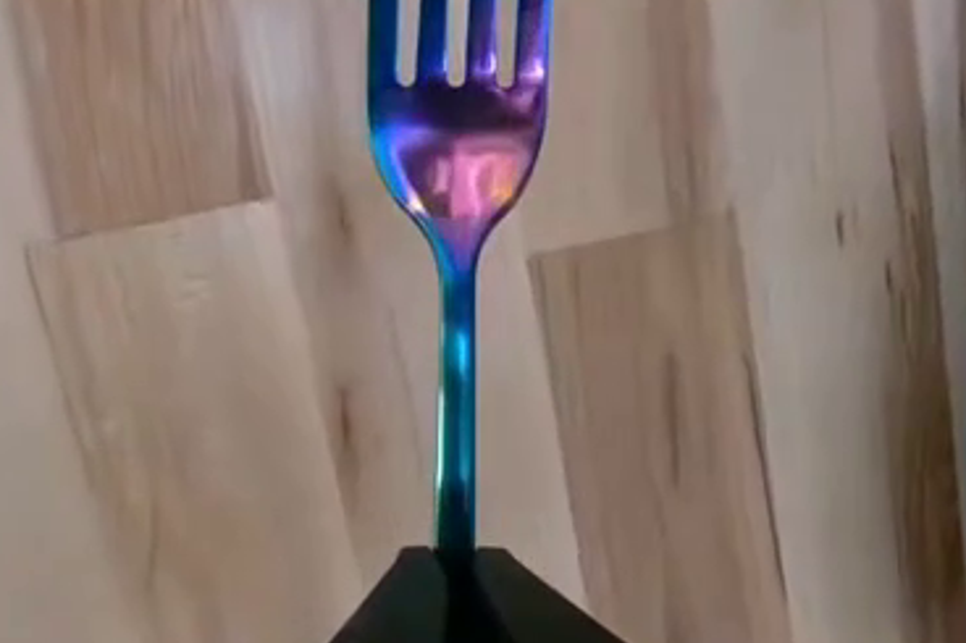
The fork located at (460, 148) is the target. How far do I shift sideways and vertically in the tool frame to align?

left: 0.1 inches, up: 2.1 inches

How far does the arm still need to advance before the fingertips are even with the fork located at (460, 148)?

0.5 inches

